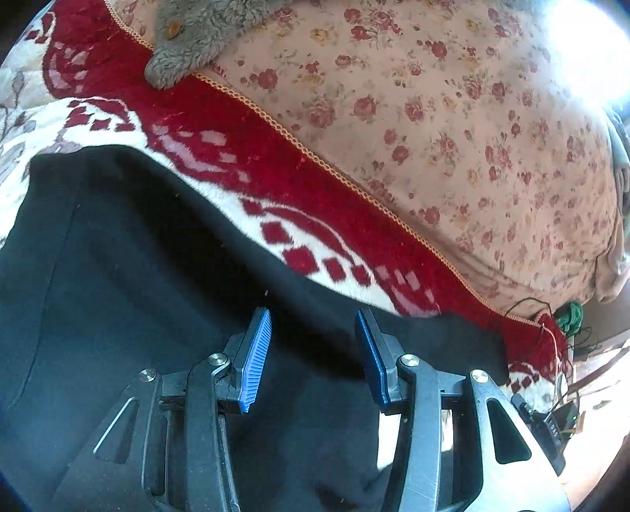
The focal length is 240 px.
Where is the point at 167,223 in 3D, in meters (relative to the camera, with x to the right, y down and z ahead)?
(-0.079, -0.018, 0.114)

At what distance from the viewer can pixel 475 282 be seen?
1.168ft

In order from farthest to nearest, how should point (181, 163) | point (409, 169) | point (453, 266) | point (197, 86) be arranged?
point (453, 266)
point (409, 169)
point (197, 86)
point (181, 163)

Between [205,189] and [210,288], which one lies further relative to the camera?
[205,189]

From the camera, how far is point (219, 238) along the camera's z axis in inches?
4.71

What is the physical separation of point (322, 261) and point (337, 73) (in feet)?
0.680

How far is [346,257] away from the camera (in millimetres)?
221

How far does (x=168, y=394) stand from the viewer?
2.46 inches

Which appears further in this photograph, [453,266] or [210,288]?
[453,266]

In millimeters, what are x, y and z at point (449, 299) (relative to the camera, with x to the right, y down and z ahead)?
(196, 60, 302)

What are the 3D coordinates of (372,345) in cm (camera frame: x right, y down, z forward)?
(2.4, 3.6, 9.0)

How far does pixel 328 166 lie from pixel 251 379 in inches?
9.80

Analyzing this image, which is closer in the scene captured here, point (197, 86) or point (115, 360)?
point (115, 360)

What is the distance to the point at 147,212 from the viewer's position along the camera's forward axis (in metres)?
0.111

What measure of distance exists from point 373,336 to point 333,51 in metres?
0.282

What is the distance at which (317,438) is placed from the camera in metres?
0.107

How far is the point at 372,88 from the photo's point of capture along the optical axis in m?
0.219

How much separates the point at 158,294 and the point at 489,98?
425 millimetres

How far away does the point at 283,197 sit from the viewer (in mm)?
216

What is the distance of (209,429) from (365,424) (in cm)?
11.4

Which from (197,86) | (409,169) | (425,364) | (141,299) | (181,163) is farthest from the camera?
(409,169)

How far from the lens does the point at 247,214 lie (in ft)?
0.591

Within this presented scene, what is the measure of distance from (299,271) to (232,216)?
2.59 inches
